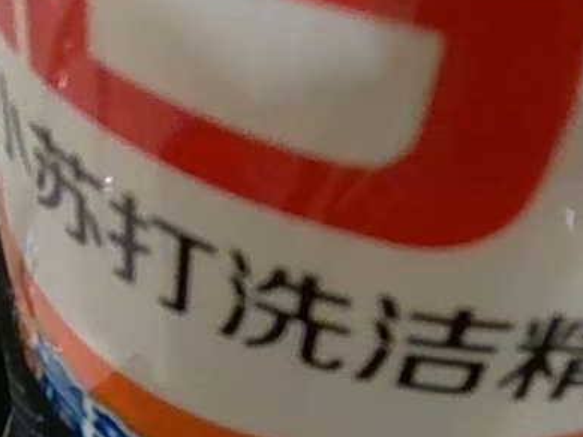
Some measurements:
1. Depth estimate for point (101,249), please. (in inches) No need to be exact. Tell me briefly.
Estimated at 2 in.
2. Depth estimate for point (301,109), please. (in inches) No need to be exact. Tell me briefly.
Estimated at 2 in.
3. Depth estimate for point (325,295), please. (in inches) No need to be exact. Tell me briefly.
Estimated at 2 in.
